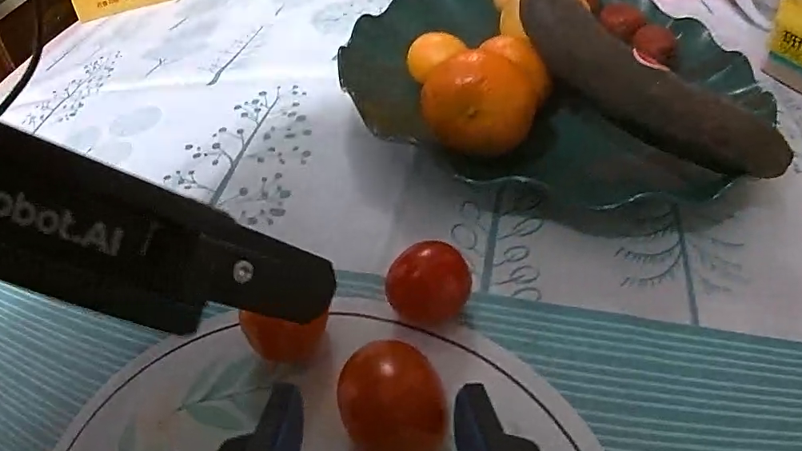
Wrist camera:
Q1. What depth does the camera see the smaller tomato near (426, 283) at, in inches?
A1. The camera is 5.9 inches from the smaller tomato near (426, 283).

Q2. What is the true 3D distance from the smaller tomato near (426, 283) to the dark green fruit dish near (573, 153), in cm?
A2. About 10.7 centimetres apart.

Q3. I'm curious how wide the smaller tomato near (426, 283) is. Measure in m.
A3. My estimate is 0.027 metres.

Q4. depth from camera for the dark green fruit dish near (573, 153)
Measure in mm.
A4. Depth: 204 millimetres.

